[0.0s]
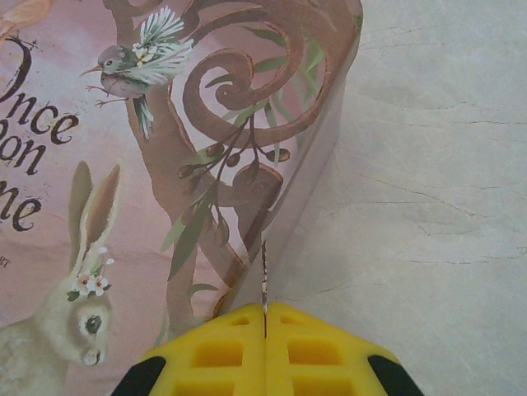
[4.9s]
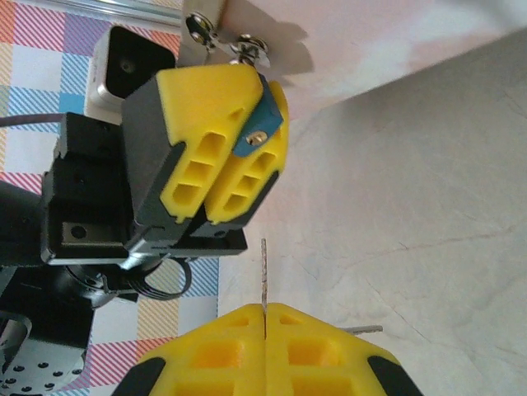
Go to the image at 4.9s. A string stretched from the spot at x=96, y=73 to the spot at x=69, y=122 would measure 0.043 metres.
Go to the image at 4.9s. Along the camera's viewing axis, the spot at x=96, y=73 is 0.174 metres out.
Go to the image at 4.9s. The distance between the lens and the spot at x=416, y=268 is 0.184 metres.
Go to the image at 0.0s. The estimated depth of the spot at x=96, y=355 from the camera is 0.087 metres.
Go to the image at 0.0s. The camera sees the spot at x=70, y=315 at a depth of 0.089 metres.
